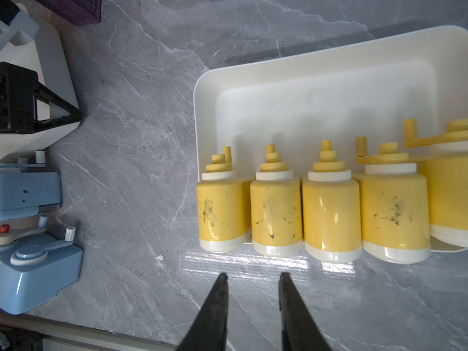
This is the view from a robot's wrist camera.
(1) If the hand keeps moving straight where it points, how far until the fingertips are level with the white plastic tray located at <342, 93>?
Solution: 7.1 in.
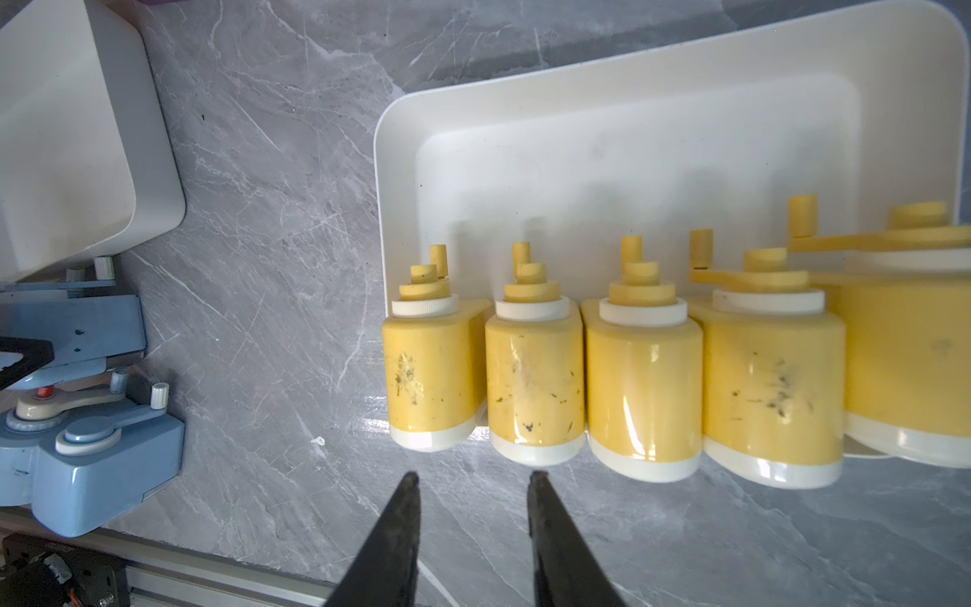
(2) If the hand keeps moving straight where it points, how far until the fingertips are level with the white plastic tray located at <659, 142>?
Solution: 6.2 in.
